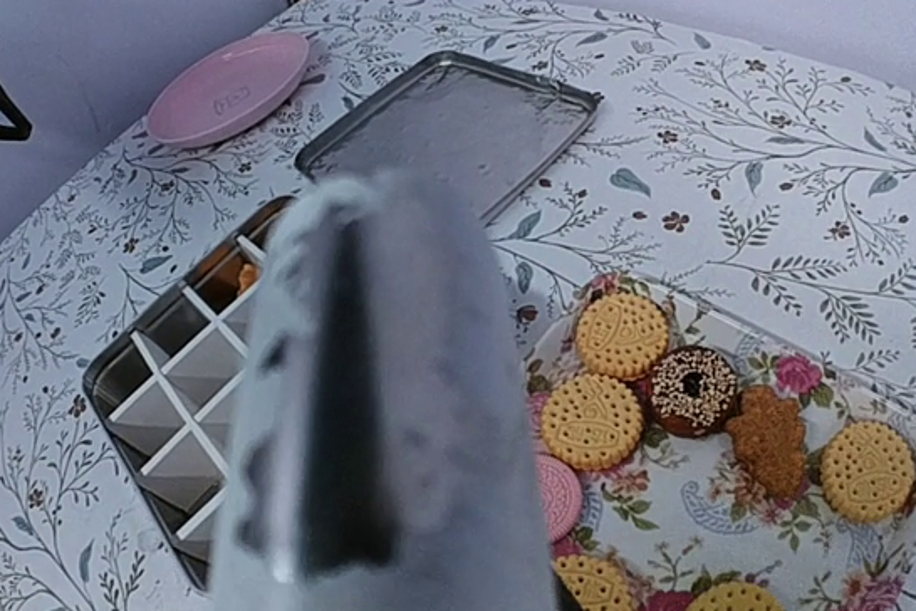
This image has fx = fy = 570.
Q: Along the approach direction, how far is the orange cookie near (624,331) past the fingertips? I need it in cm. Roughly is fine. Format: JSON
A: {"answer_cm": 16}
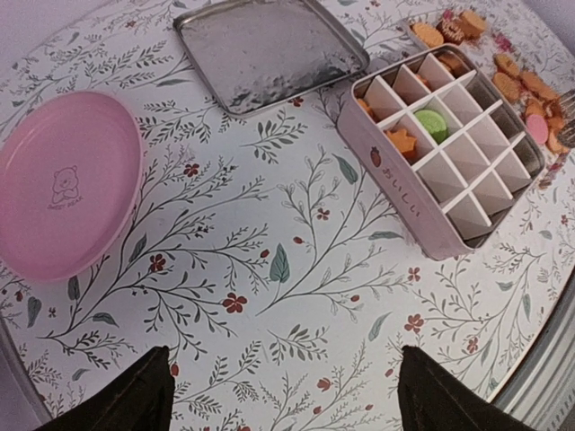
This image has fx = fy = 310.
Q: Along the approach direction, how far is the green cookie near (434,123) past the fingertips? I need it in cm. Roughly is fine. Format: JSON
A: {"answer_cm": 21}
